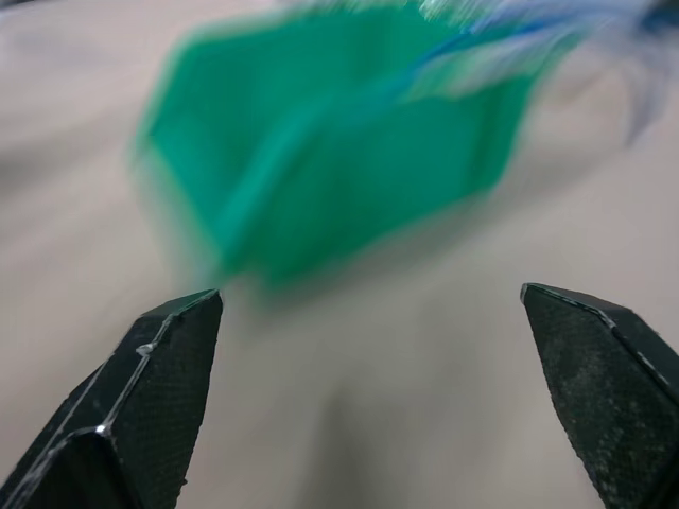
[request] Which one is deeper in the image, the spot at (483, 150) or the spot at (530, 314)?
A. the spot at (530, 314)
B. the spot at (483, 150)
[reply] B
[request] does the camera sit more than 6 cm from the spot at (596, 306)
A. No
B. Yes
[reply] B
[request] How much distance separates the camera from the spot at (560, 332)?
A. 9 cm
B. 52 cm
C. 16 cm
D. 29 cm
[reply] A
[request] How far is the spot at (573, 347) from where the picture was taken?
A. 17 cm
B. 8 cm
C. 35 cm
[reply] B
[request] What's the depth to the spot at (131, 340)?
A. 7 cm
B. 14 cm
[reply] A
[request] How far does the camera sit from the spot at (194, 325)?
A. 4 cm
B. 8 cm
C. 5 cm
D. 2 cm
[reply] B
